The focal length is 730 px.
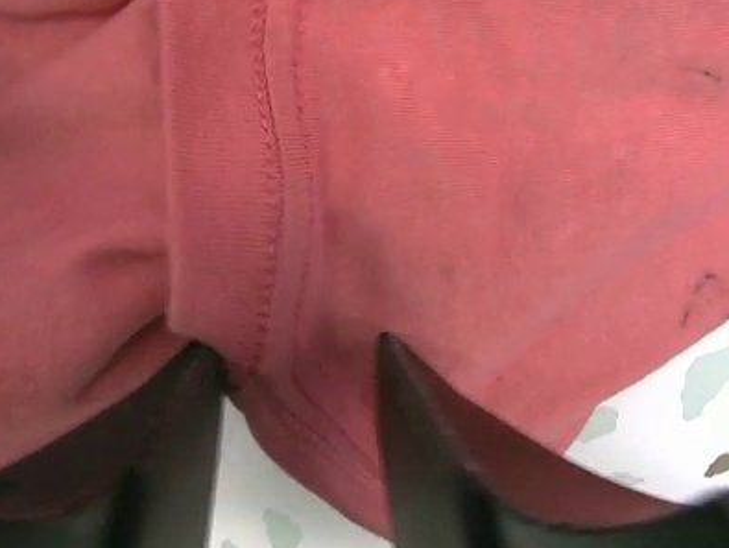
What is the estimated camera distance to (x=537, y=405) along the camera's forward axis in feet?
0.579

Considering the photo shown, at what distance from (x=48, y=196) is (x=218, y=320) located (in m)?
0.042

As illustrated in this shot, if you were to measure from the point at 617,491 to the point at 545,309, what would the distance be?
0.085 metres

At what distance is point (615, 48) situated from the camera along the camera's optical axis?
143 millimetres

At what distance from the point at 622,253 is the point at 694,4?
0.168ft

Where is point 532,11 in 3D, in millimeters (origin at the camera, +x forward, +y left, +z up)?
(137, -31, 49)

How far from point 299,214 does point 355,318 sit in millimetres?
27

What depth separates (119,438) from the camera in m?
0.090

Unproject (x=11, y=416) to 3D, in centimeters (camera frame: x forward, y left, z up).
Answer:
(13.9, 7.0, -2.8)

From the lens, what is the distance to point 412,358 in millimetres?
132

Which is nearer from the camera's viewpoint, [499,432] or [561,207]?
[499,432]

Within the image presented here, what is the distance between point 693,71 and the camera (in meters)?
0.148

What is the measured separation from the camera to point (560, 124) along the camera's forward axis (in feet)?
0.478

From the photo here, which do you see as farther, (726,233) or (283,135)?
(726,233)

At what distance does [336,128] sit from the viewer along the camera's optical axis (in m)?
0.135

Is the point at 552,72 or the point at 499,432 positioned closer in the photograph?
the point at 499,432

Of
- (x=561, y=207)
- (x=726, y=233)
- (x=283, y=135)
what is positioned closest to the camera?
(x=283, y=135)

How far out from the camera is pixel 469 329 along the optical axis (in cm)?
15.3

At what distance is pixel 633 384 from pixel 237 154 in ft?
0.392

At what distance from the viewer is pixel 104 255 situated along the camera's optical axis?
0.443 feet

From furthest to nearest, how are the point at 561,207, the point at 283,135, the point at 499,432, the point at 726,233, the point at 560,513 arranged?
1. the point at 726,233
2. the point at 561,207
3. the point at 283,135
4. the point at 499,432
5. the point at 560,513

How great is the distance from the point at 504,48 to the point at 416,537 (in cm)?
9.0

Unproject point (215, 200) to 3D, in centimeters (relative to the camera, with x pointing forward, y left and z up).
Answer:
(12.8, 2.7, 1.3)
